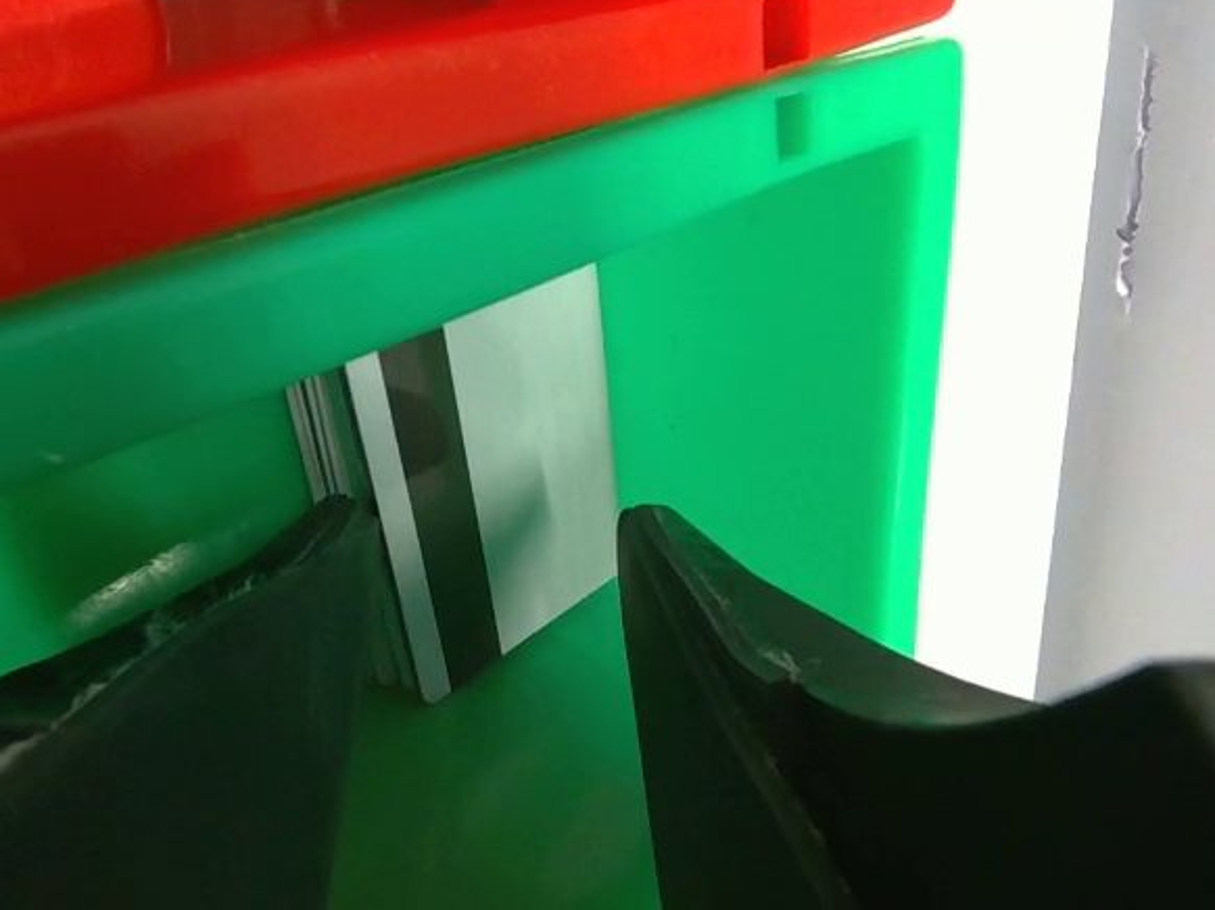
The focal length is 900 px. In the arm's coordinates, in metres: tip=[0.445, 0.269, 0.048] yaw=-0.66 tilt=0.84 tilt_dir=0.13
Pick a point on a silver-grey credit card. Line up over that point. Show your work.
Silver-grey credit card: at (531, 474)
Where the gripper would land: (446, 488)
Gap right in the picture ~ 0.019 m
Gap up in the picture ~ -0.002 m
Picture right, in the arm's axes = (cos(yaw), sin(yaw)) = (cos(-0.66), sin(-0.66)) = (0.790, -0.613)
Picture up, in the arm's axes = (-sin(yaw), cos(yaw)) = (0.613, 0.790)
Move = gap right * picture right + gap up * picture up = 0.019 * (0.790, -0.613) + (-0.002) * (0.613, 0.790) = (0.014, -0.013) m
New position = tip + move = (0.445, 0.269) + (0.014, -0.013) = (0.459, 0.256) m
Length of the move = sqrt(0.014**2 + (-0.013)**2) = 0.019 m
Lined up already (within 0.02 m)? 0.019 < 0.02, so yes
